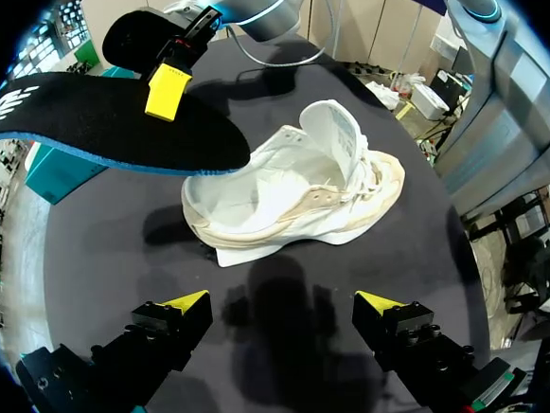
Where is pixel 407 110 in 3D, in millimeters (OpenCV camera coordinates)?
(1340, -1018, 1554)

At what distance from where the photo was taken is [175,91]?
0.346ft

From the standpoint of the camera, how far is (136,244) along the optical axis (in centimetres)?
25.6

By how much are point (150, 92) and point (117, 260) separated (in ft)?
0.913

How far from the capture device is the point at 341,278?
0.233m

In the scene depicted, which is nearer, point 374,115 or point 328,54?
point 374,115

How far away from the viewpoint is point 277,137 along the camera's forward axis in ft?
0.628

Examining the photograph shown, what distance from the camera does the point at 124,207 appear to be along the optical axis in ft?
0.936

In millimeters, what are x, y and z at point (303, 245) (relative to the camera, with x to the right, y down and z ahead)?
(37, 51, 253)

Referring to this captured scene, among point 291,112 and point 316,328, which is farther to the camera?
point 291,112

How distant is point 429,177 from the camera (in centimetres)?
30.0

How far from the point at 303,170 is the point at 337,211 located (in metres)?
0.073

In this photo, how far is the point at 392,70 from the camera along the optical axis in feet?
5.832

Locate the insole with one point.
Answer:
(105, 124)

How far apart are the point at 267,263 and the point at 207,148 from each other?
0.170 m

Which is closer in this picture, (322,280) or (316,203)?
(316,203)

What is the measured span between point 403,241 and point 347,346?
170mm

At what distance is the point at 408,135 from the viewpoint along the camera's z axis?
34.8 centimetres
